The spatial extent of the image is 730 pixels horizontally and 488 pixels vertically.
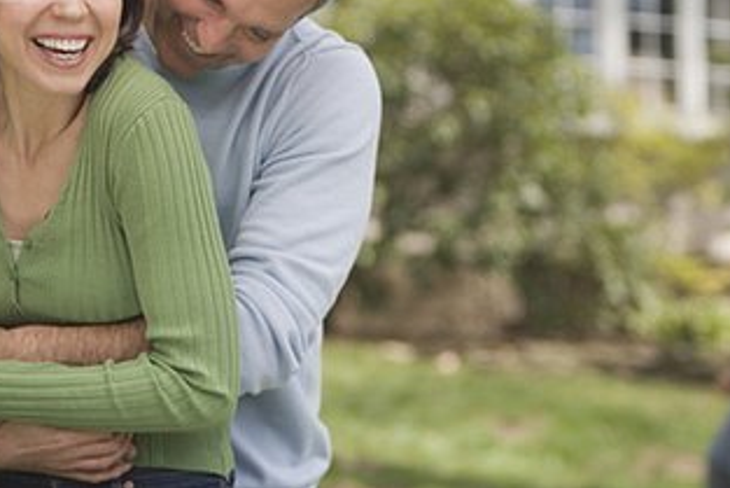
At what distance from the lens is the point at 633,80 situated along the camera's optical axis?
15045 millimetres

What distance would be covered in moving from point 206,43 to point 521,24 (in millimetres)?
10043

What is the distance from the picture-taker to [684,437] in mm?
9318

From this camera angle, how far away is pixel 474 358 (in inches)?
450

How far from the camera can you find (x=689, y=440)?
9286 mm

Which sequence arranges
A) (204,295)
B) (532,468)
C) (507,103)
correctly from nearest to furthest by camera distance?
(204,295) → (532,468) → (507,103)

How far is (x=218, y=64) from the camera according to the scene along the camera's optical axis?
7.94ft

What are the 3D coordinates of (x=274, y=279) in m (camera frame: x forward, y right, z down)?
(2.30, -0.11, 0.04)

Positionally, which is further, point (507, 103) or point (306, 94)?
point (507, 103)

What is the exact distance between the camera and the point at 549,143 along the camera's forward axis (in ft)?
39.5

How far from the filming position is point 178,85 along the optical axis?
2.50m

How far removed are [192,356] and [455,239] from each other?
9.77 meters

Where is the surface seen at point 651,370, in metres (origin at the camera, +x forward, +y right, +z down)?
(11.49, 1.82, 0.80)

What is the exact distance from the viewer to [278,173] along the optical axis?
7.89 feet

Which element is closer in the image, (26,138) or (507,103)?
(26,138)

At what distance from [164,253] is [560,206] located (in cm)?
1006

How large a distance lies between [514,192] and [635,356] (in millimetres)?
1336

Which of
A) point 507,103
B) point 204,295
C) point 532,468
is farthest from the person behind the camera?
point 507,103

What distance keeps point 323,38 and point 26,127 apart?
1.46 feet

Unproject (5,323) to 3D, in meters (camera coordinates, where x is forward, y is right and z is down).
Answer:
(2.31, -0.45, 0.10)

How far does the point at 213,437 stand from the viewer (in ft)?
7.74

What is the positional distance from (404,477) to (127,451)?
230 inches

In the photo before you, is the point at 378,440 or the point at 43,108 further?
the point at 378,440
